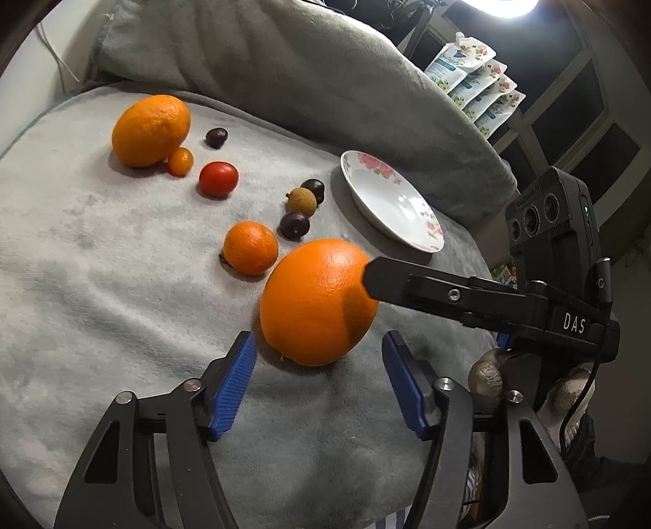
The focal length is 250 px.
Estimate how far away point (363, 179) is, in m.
0.332
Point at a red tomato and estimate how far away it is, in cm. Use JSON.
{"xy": [220, 177], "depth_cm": 17.6}
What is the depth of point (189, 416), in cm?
5.6
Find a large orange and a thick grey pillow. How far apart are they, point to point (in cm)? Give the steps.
Large orange: pixel (317, 309), depth ≈ 11.6 cm
Thick grey pillow: pixel (301, 66), depth ≈ 23.5 cm
Difference in the image plane ≈ 27.3 cm
Depth difference = 23.5 - 11.6 = 11.9 cm
Total distance = √(difference in the image plane² + depth difference²) = √(27.3² + 11.9²) = 29.8 cm
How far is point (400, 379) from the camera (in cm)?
8.9
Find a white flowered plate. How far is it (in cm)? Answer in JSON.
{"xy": [385, 197], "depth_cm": 34.9}
